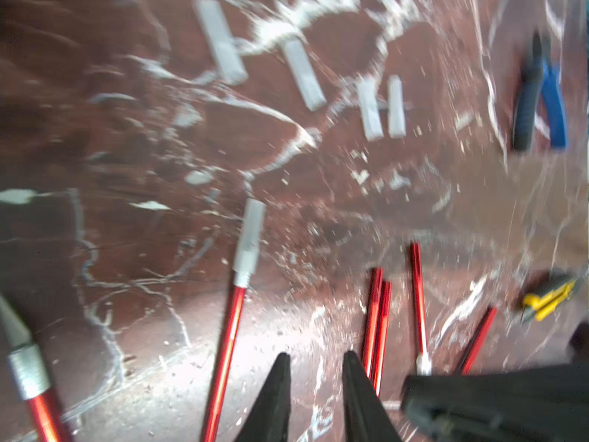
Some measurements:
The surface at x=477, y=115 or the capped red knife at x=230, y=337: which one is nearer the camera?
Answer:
the capped red knife at x=230, y=337
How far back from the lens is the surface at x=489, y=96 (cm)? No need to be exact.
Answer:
~26 centimeters
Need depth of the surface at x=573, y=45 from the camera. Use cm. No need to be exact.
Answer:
~36 centimeters
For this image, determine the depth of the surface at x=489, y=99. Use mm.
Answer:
~264 millimeters
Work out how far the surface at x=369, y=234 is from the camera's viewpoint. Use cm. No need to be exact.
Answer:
~20 centimeters
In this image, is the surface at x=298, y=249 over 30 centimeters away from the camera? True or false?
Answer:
false
